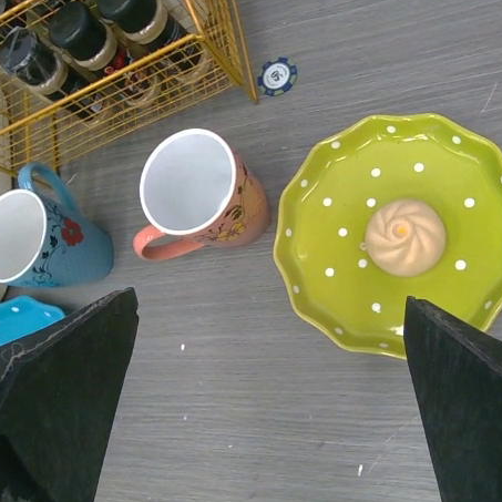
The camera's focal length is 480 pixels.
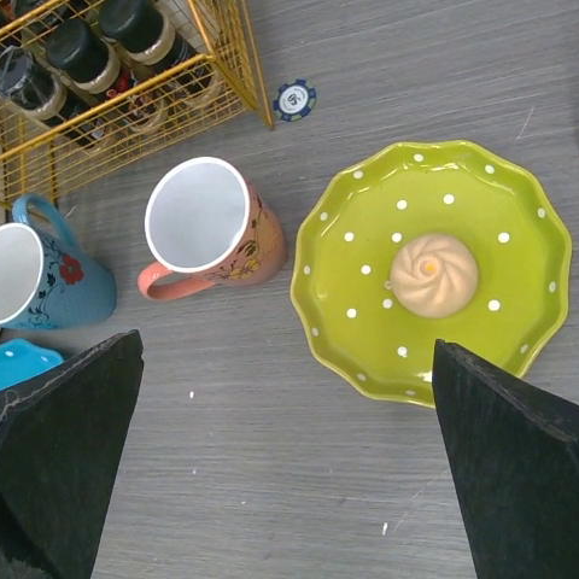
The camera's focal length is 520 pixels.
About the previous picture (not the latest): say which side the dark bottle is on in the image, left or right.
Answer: Left
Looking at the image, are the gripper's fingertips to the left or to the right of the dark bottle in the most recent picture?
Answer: Right
